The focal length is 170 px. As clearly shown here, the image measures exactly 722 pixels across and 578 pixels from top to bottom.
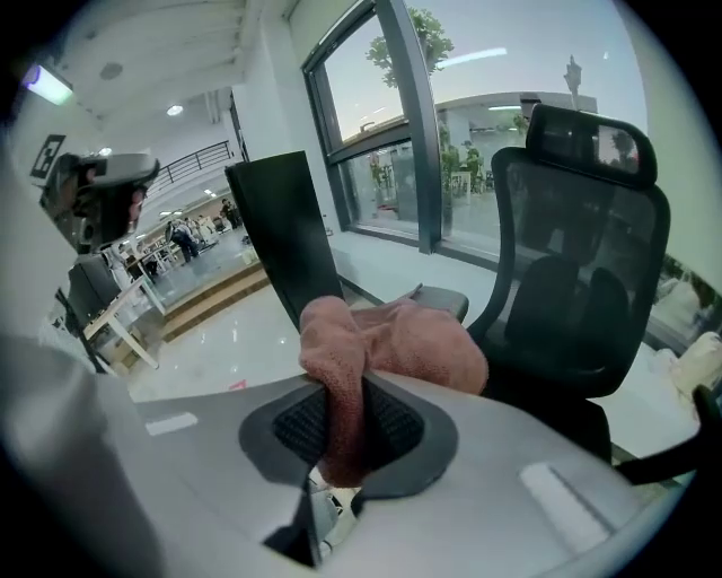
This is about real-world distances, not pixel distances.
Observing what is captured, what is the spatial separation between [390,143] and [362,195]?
0.575 metres

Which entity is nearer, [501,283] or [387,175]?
[501,283]

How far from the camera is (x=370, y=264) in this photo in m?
1.023

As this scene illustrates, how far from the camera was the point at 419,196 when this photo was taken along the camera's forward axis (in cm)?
79.4

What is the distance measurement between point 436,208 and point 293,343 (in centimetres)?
122.5

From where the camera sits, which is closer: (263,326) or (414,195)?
(414,195)

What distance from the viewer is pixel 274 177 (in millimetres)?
678

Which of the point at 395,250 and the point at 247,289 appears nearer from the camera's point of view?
the point at 395,250

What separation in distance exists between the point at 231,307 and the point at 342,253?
56.46 inches

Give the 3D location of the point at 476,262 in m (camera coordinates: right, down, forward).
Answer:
(0.591, -0.110, 0.741)

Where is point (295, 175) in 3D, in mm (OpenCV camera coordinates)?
(-309, -539, 730)

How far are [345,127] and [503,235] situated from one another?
4.235 feet

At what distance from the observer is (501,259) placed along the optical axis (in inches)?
13.38

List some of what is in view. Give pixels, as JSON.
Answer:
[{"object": "cloth", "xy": [389, 351]}]

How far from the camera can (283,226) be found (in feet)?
2.612

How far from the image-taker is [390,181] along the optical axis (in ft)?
3.360

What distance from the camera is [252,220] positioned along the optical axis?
690mm

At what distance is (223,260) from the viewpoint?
2463 mm
